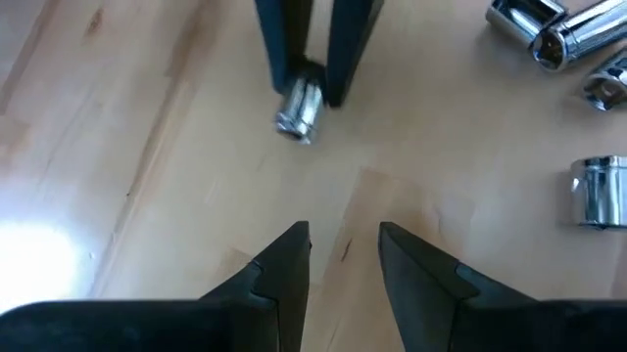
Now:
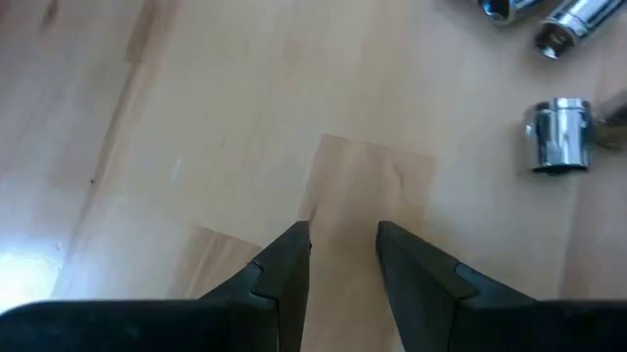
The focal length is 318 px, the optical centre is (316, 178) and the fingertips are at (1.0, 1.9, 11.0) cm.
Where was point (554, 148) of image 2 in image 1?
[603, 205]
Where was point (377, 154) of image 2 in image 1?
[416, 192]
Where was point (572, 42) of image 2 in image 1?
[623, 94]
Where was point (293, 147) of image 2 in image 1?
[332, 176]
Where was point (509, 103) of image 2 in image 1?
[555, 154]
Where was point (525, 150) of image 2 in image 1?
[570, 203]
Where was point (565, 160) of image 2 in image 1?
[615, 220]
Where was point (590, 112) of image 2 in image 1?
out of view
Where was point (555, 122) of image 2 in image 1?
[606, 181]
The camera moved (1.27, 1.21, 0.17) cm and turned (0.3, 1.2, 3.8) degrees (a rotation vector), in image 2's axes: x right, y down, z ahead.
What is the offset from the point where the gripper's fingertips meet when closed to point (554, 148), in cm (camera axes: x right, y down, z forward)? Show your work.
Same point in image 1: (603, 205)
Lens distortion: small
Corrected for the turn = (603, 205) rotated by (-0.3, -1.2, -3.8) degrees = (592, 188)
Parallax in y = 188 − 148 = 40 px
Pixels from centre = 188 − 178 = 10 px
Depth = (focal length × move down − pixels from centre × move ahead) / parallax = (318 × 1.21 − 10 × 0.17) / 40 = (384.78 − 1.7) / 40 = 383.08 / 40 = 9.6 cm
Right of the camera = (x − centre x) × depth / focal length = (554 − 316) × 9.6 / 318 = 7.2 cm
Down from the camera = (y − centre y) × depth / focal length = (148 − 178) × 9.6 / 318 = -0.9 cm
From the fingertips = (right, down, depth) − fingertips = (7.2, -0.9, 9.6) − (1.0, 1.9, 11.0) = (6.2, -2.8, -1.4) cm
Would the fingertips close on that exact spot? no
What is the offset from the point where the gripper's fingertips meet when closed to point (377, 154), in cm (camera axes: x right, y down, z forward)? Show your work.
Same point in image 1: (416, 192)
Lens distortion: small
Corrected for the turn = (416, 192) rotated by (-0.3, -1.2, -3.8) degrees = (410, 187)
Parallax in x = 410 − 377 = 33 px
Pixels from centre = 410 − 316 = 94 px
Depth = (focal length × move right − pixels from centre × move ahead) / parallax = (318 × 1.27 − 94 × 0.17) / 33 = (403.86 − 15.98) / 33 = 387.88 / 33 = 11.8 cm
Right of the camera = (x − centre x) × depth / focal length = (377 − 316) × 11.8 / 318 = 2.3 cm
Down from the camera = (y − centre y) × depth / focal length = (154 − 178) × 11.8 / 318 = -0.9 cm
From the fingertips = (right, down, depth) − fingertips = (2.3, -0.9, 11.8) − (1.0, 1.9, 11.0) = (1.3, -2.8, 0.8) cm
Would the fingertips close on that exact spot? no
